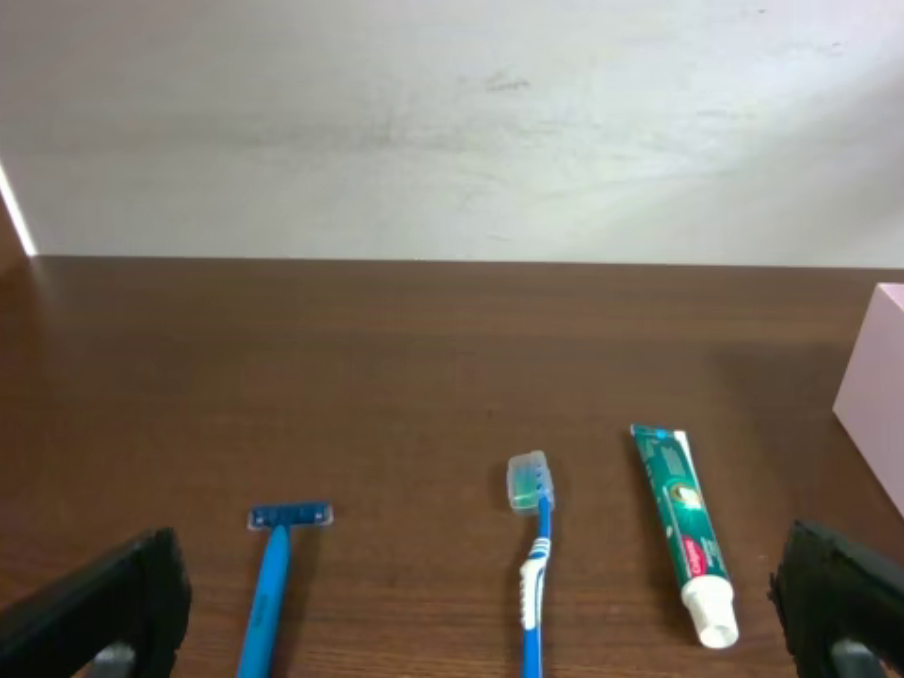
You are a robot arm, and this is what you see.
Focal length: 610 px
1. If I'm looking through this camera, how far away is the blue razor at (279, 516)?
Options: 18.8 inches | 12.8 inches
12.8 inches
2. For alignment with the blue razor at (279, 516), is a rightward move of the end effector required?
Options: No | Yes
No
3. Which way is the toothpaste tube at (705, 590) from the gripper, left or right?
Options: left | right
right
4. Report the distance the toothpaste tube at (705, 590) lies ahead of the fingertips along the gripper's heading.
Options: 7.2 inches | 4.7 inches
4.7 inches
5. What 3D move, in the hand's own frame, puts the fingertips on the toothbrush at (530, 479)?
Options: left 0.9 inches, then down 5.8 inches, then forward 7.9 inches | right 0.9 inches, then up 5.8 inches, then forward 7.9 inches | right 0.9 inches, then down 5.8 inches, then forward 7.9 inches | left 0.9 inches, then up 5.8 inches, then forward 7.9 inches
right 0.9 inches, then down 5.8 inches, then forward 7.9 inches
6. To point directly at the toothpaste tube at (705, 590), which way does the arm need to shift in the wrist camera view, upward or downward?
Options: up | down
down
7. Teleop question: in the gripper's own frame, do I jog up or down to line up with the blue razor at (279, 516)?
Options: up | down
down
